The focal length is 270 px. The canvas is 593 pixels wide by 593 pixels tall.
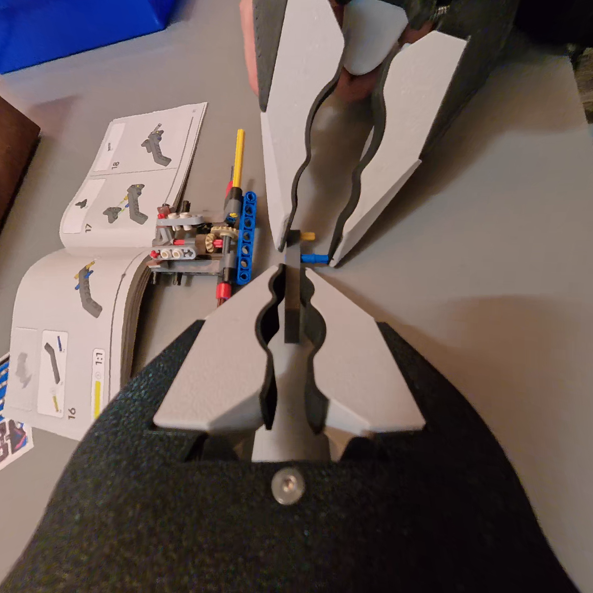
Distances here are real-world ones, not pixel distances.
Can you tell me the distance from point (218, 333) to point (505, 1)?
0.504 ft

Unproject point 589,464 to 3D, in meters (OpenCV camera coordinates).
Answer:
(0.115, 0.066, 0.109)

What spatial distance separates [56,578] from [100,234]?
0.729ft

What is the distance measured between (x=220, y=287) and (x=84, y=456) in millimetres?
109

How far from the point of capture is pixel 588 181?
5.52 inches

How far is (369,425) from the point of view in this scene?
0.064m

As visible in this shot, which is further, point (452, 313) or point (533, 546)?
point (452, 313)

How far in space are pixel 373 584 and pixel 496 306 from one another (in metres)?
0.133

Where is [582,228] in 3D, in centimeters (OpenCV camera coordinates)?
(13.8, -3.3, 13.5)

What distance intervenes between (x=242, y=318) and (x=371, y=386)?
0.161ft

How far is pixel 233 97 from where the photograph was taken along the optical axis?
22.5cm

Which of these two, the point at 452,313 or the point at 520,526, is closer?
the point at 520,526

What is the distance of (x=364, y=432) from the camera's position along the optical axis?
64mm

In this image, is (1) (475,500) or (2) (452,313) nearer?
(1) (475,500)

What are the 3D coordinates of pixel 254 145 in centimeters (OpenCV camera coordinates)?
(-3.1, -11.3, 20.4)

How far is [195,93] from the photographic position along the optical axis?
0.785ft

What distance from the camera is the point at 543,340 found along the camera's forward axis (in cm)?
12.5

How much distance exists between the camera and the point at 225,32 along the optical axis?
254 mm

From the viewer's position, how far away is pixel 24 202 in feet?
0.839

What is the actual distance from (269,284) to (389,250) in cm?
7.8

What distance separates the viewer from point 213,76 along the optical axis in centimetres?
23.9
